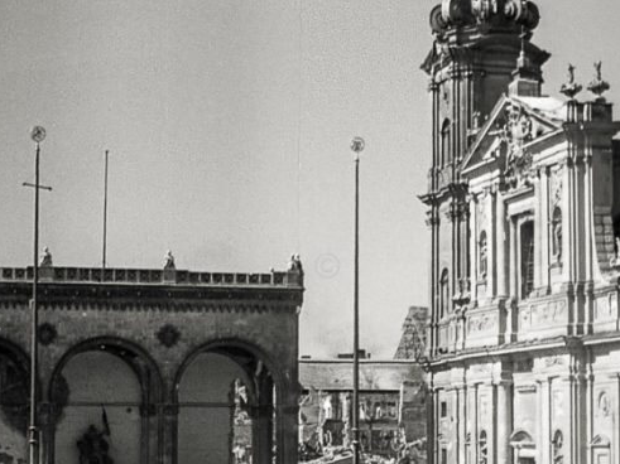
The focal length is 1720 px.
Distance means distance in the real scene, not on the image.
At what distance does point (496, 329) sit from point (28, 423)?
937 inches

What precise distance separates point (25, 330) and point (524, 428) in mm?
23806

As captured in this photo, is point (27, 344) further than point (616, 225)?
Yes

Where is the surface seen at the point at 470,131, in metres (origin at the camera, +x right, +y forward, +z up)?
(6.55, 70.36, 4.10)

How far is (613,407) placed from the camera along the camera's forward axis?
5557 centimetres

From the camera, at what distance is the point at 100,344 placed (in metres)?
76.1

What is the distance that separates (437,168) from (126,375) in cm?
1779

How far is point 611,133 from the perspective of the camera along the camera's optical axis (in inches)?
2286

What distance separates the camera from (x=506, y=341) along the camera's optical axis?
64.1 m

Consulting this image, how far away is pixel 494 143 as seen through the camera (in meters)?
66.0

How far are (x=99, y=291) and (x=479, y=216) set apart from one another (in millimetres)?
18020

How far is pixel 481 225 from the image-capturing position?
67.6 metres

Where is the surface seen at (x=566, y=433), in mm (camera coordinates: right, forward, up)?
(8761, 58621, -6882)

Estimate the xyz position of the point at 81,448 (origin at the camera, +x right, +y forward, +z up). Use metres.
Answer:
(-10.51, 79.03, -9.95)

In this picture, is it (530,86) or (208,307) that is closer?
(530,86)

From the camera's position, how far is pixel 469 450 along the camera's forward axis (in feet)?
223

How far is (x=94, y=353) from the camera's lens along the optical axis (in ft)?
262

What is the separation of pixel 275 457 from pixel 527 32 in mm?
21932

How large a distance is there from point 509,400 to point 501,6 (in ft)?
57.4

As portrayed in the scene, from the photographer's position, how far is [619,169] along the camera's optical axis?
6012 cm

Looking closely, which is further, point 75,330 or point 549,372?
point 75,330
